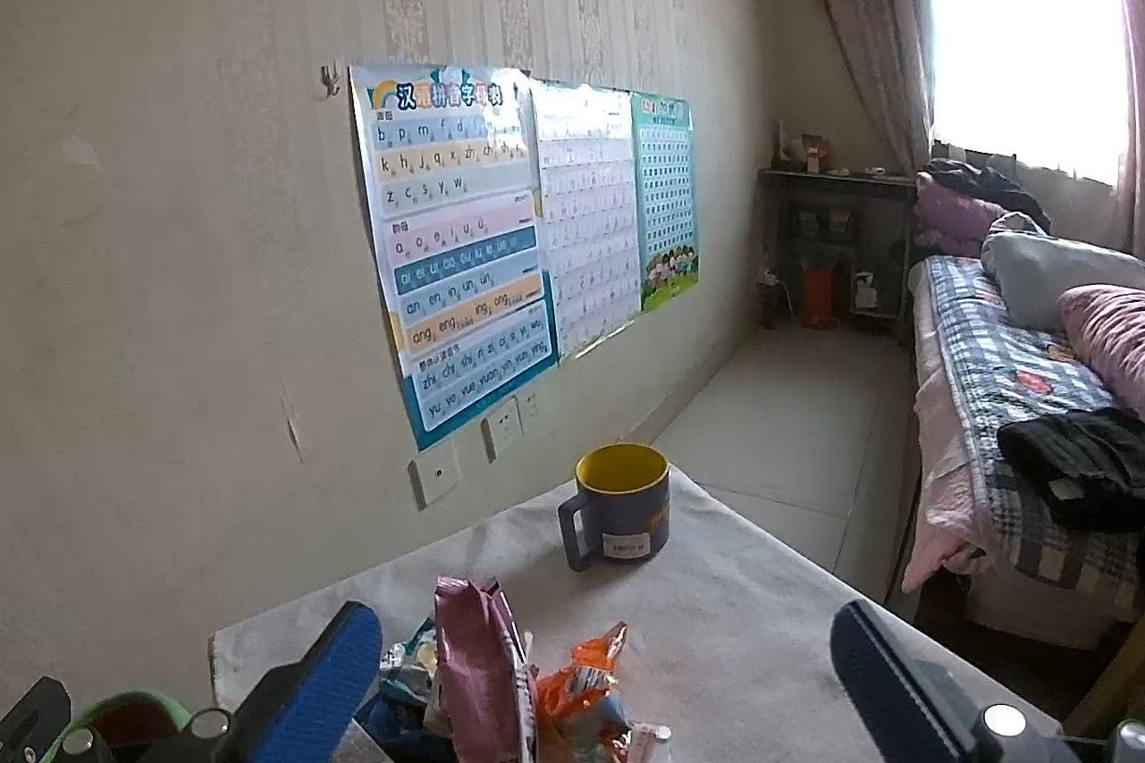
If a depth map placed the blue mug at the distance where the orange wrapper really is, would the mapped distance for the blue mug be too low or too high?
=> Too low
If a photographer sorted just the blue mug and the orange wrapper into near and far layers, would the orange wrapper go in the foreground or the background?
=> The foreground
